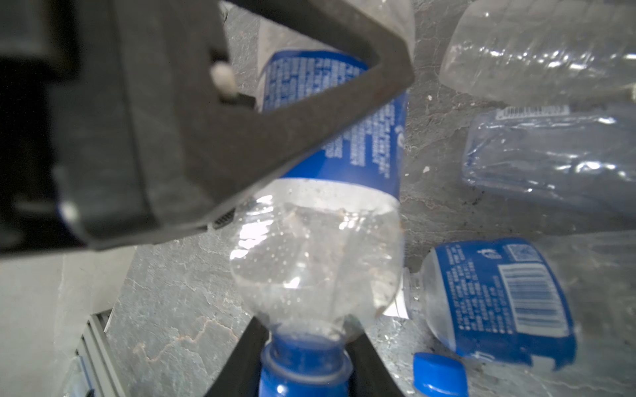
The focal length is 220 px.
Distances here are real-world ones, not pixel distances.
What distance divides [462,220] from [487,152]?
57 mm

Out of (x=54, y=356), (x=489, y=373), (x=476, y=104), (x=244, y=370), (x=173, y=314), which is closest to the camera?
(x=244, y=370)

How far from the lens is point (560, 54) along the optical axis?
5.36 inches

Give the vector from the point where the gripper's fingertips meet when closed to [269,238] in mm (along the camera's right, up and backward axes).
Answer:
(-8, 41, 36)

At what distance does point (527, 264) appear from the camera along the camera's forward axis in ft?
0.365

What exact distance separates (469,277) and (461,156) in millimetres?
111

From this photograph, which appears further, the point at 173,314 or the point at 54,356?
the point at 54,356

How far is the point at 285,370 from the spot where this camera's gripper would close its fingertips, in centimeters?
3.4

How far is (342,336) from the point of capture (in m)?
0.063

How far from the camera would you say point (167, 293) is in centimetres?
36.3

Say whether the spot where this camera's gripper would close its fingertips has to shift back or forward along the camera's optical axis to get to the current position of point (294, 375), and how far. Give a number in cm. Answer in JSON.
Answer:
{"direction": "back", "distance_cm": 3.4}

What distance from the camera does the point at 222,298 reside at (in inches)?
11.64

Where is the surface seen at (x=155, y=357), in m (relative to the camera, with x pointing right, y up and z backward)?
(-0.226, -0.227, -0.340)

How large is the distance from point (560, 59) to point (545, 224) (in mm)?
98

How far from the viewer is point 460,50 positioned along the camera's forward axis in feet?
0.524

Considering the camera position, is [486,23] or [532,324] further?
[486,23]

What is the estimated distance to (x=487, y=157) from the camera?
144 millimetres

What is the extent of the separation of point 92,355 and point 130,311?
13.6cm

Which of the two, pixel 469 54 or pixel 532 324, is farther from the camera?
pixel 469 54

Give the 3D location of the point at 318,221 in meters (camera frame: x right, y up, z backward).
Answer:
(0.004, -0.005, -0.057)

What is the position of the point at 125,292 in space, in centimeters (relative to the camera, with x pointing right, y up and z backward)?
(-35.3, -17.4, -44.1)

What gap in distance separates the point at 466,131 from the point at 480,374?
0.569 feet

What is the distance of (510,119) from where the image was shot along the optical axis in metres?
0.136

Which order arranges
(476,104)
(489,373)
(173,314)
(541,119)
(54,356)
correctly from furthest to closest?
(54,356), (173,314), (476,104), (489,373), (541,119)

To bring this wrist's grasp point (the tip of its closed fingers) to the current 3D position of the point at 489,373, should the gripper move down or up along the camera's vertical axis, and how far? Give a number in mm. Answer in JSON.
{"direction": "down", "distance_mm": 59}

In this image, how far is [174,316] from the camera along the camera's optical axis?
338 mm

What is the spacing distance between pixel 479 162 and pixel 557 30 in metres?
0.082
